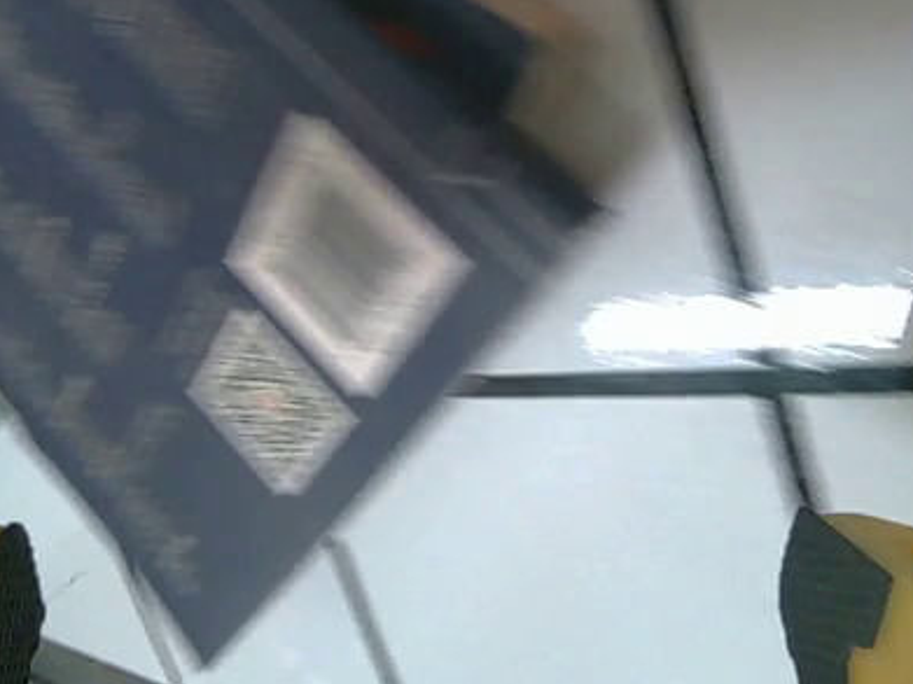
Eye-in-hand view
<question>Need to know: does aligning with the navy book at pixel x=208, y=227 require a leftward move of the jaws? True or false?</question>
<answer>True</answer>
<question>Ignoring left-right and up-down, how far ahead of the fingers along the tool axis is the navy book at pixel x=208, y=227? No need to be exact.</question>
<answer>65 mm</answer>
